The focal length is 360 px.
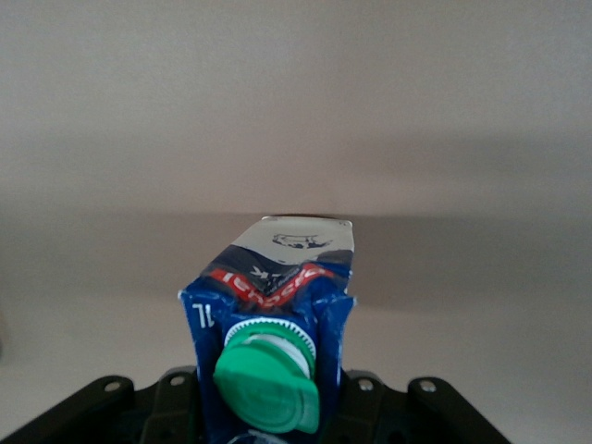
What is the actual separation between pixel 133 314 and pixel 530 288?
36.6 centimetres

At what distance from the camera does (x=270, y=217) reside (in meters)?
0.30

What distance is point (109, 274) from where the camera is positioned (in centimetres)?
34.0

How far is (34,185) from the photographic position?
0.32m

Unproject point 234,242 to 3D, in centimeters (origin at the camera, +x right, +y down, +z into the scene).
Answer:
(-4.2, 1.3, 23.3)

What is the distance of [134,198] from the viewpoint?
1.017 feet

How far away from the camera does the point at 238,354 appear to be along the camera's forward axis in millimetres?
111

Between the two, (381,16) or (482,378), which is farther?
(482,378)

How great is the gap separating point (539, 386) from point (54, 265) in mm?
477

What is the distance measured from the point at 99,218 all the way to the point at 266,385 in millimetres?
278

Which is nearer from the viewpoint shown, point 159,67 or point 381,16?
point 381,16

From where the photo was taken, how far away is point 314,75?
10.32 inches

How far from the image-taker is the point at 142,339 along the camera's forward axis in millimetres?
362

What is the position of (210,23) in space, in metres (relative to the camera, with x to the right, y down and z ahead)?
(-0.064, -0.145, 0.257)

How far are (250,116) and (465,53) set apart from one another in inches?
6.32

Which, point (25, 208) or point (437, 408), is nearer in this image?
point (437, 408)

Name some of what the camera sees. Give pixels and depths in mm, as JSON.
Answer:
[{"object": "green cap", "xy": [268, 384], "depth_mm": 107}]

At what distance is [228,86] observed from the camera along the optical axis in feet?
0.89
